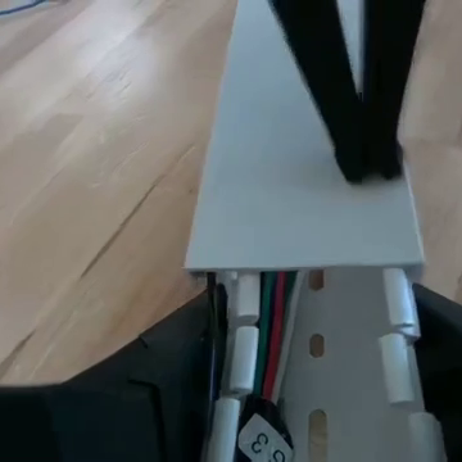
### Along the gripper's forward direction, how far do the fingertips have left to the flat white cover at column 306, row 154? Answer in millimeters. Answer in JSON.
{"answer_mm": 9}

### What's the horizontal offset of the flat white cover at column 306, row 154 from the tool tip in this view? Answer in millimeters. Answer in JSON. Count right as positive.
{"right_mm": -4}

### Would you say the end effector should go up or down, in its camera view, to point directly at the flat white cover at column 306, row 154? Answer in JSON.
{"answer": "up"}

